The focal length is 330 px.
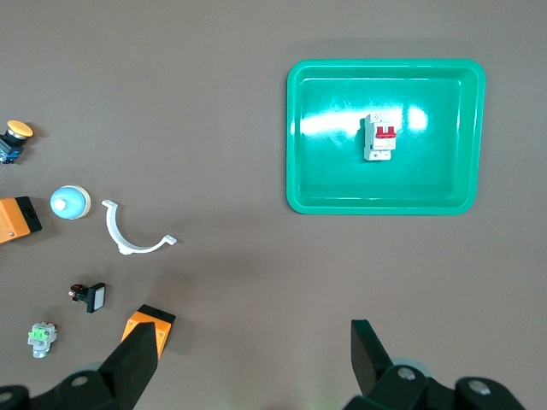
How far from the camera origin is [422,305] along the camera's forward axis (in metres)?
0.633

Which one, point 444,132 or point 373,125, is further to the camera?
point 444,132

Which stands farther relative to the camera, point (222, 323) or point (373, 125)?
point (222, 323)

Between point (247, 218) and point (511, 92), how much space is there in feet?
1.703

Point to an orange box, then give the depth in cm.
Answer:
[161, 326], 60.6 cm

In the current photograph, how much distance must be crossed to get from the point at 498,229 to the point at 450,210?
0.373 feet

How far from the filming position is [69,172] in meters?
0.621

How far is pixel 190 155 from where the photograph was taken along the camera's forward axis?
60.9 cm

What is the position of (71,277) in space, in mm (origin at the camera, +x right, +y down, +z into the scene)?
(-405, 141, 650)

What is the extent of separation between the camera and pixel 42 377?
68.3 cm

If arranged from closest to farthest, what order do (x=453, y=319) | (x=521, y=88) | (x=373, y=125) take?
(x=373, y=125), (x=521, y=88), (x=453, y=319)

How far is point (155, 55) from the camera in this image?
23.11 inches

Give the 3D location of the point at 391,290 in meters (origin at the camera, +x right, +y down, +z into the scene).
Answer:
(0.221, 0.162, 0.632)

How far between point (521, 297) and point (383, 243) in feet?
0.943

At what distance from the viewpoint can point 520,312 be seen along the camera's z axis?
629 millimetres

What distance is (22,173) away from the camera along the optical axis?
0.624m

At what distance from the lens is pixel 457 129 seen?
0.587m

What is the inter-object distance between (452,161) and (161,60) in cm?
55.4
